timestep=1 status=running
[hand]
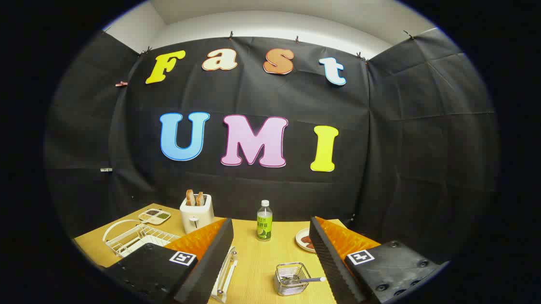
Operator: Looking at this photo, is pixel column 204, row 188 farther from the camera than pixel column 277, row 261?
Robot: yes
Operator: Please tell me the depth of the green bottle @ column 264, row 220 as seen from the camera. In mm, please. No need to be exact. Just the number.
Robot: 527
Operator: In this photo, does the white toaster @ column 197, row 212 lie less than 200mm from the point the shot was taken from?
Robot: no
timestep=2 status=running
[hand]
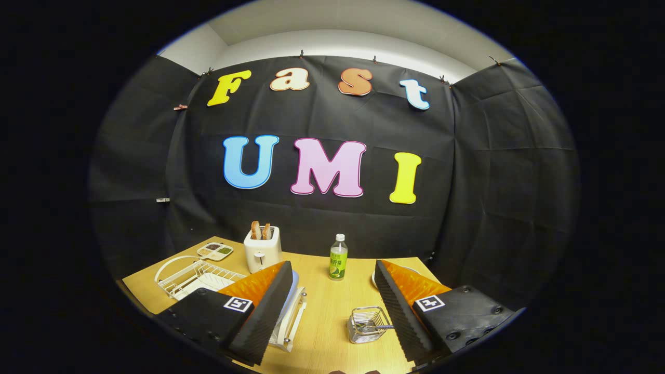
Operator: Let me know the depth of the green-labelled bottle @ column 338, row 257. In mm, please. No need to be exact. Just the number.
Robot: 527
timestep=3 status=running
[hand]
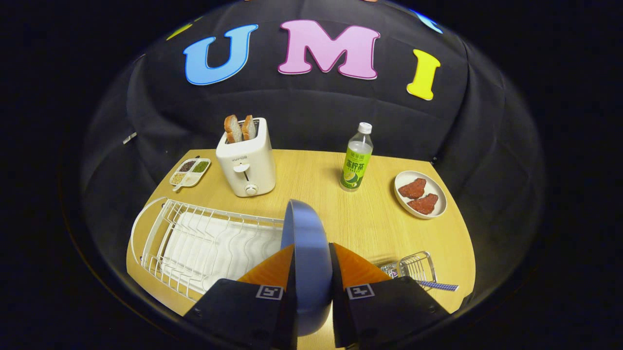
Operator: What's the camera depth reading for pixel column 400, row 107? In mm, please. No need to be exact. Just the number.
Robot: 516
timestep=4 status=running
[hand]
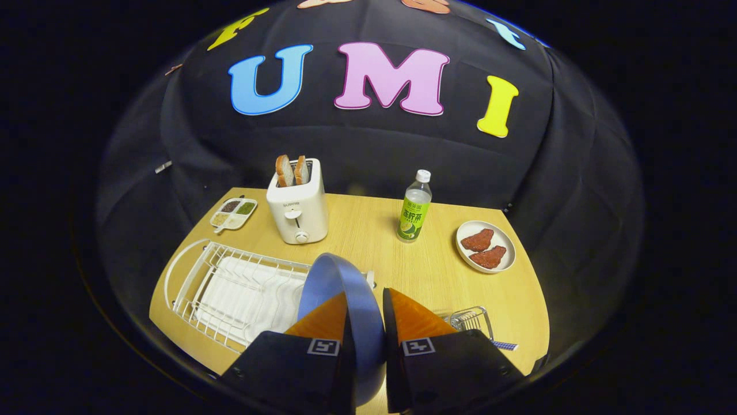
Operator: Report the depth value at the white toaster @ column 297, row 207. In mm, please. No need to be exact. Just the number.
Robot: 364
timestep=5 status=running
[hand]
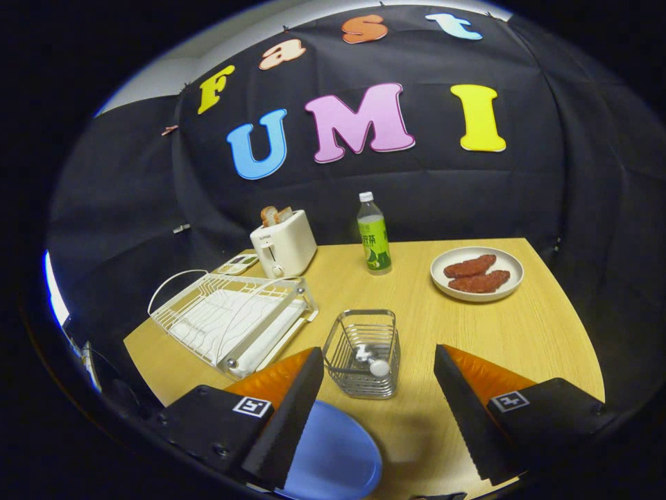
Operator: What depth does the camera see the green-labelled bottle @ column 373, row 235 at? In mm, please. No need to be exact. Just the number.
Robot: 487
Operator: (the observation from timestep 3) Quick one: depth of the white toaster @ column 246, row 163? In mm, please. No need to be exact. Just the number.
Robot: 316
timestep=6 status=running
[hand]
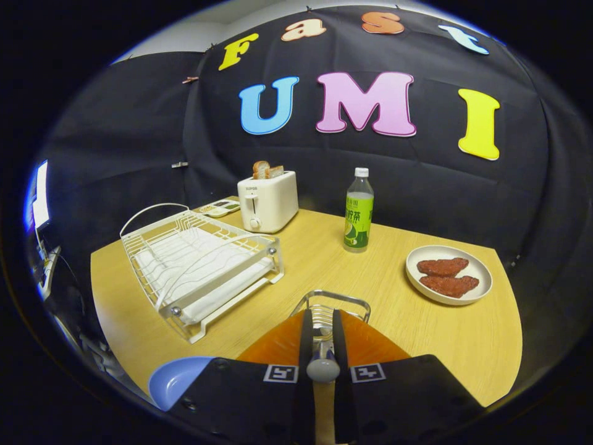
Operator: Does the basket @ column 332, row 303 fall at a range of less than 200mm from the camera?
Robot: no
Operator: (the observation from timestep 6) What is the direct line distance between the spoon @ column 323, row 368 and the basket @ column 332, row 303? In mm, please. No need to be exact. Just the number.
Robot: 253
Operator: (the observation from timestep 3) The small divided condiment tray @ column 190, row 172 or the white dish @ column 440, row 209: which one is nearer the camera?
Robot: white dish
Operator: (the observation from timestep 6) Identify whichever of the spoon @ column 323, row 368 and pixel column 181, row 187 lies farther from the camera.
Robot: pixel column 181, row 187
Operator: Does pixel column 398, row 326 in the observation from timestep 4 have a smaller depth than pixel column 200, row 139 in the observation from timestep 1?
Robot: yes
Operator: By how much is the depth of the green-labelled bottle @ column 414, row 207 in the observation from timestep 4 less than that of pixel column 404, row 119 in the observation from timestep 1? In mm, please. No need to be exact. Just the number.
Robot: 263
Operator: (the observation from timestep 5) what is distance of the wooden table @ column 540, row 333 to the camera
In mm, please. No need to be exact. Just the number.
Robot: 213
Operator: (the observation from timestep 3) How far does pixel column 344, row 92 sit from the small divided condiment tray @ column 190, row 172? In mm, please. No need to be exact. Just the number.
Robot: 637
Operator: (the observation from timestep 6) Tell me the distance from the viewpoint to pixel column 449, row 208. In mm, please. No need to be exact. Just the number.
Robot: 534
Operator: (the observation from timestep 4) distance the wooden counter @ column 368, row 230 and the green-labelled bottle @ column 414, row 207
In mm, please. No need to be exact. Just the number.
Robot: 164
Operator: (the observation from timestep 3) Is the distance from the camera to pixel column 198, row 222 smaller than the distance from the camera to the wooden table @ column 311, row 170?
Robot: yes
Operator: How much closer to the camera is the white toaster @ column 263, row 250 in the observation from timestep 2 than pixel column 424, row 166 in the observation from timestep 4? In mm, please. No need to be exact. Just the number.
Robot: 143
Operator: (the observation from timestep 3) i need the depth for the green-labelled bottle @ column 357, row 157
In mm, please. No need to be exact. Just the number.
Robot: 352
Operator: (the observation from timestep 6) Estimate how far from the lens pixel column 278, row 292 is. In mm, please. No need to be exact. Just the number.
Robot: 347
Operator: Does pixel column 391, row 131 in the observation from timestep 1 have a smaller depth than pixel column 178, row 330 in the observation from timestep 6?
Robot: no
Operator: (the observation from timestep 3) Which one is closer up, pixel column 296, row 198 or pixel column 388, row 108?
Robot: pixel column 296, row 198
